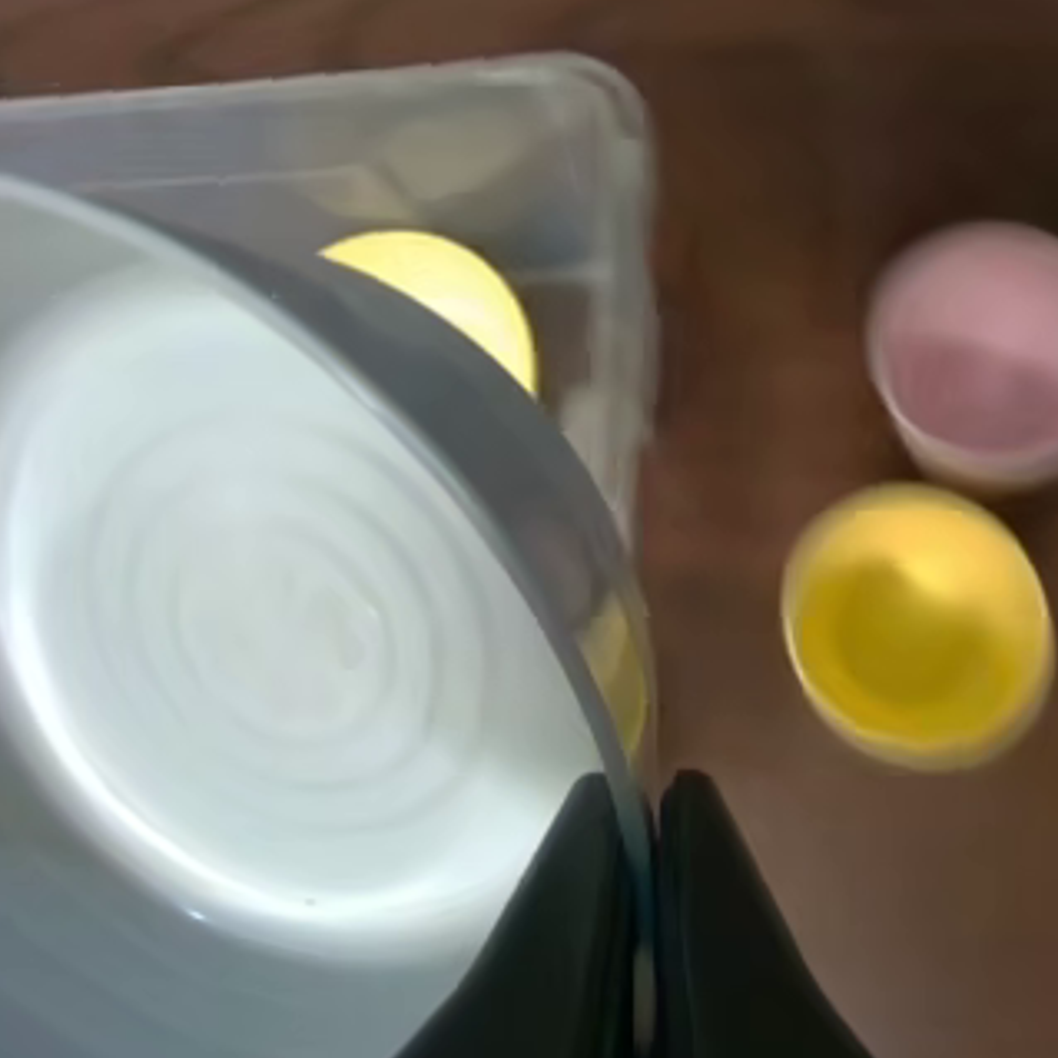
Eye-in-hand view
how far the yellow bowl seen at (412, 260) from the yellow cup seen at (920, 638)
A rough figure will do. 22 centimetres
Confirm or deny: the yellow cup seen at (920, 638) is wider than 10 centimetres. (yes/no) no
How far is the yellow cup seen at (920, 638) from where the picture was taken? A rough figure will do. 36 centimetres
